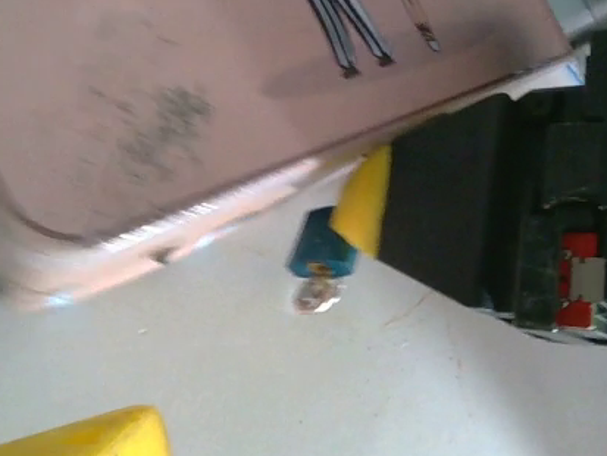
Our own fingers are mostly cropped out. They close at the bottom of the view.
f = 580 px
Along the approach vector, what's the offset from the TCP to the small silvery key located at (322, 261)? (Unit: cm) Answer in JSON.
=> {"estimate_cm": 8.9}
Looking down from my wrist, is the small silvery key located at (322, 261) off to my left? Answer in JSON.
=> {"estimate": true}
